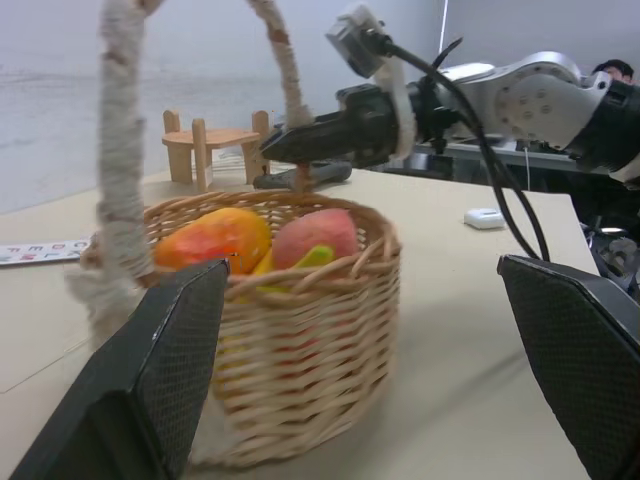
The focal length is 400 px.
Camera-to-spot at pixel (345,98) range in cm?
29 centimetres
Which sits further from the lens, the spot at pixel (506,112) or the spot at pixel (155,415)?
the spot at pixel (506,112)
Checking: how far is the spot at pixel (310,200) from my camera right now in cm?
33 centimetres
How distant is the spot at pixel (16,240) from the spot at pixel (345,98) in cm?
48 centimetres
Depth estimate for the spot at pixel (237,377), please. In cm, please.
19 centimetres
Does the spot at pixel (368,121) appear deeper in the image than the spot at pixel (16,240)? (Y/N)
N
